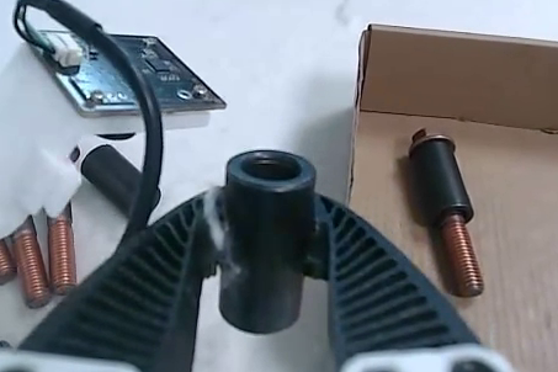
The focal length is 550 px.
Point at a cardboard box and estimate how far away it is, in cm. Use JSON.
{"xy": [520, 85], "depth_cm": 30.3}
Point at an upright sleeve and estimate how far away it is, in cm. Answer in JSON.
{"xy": [270, 189], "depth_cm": 11.2}
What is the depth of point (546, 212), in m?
0.286
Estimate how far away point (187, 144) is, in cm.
32.0
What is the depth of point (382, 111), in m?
0.330
